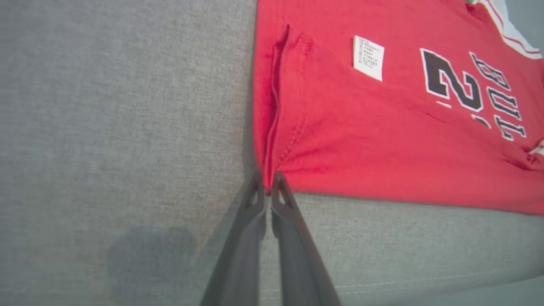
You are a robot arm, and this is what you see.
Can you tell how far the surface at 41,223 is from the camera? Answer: 3.2 inches.
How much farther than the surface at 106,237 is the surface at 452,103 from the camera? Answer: 3.2 inches.
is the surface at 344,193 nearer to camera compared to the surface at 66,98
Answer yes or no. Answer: No.
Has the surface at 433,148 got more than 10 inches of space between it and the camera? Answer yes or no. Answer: No.
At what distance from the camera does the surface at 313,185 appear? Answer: 4.8 inches.
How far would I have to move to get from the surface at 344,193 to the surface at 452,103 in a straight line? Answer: 5.3 inches.
